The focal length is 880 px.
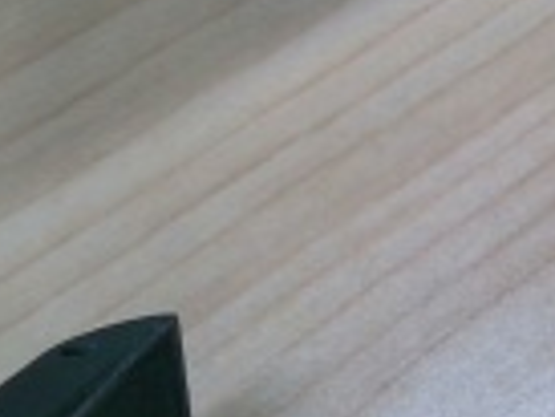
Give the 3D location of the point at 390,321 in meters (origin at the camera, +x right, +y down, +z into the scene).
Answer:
(0.014, 0.014, 0.111)

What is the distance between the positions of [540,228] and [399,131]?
0.025 metres

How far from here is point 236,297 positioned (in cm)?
11.5

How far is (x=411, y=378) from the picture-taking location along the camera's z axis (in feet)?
0.348

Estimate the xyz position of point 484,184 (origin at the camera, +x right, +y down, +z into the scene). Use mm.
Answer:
(28, -4, 118)

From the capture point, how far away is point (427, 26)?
134 mm

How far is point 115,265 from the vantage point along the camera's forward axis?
0.401 ft

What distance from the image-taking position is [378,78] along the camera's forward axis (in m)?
0.131

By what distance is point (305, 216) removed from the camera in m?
0.121

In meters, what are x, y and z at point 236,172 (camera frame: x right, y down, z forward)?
(-0.005, -0.005, 0.127)

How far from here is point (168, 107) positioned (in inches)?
5.32

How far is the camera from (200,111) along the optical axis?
133mm

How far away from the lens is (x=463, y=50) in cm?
13.0

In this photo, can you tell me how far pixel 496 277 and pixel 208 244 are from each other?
0.038m

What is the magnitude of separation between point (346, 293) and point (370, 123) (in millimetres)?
27

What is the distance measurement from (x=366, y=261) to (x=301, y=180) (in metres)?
0.016
